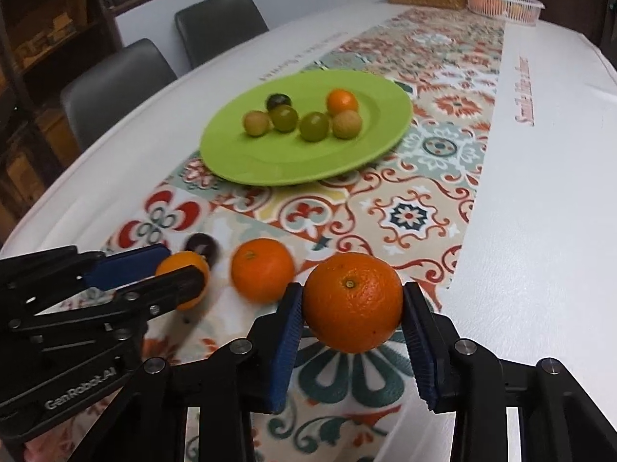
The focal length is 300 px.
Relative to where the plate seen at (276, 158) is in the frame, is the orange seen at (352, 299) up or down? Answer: down
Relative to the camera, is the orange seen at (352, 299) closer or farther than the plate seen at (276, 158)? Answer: closer
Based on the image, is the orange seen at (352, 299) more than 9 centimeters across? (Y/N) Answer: N
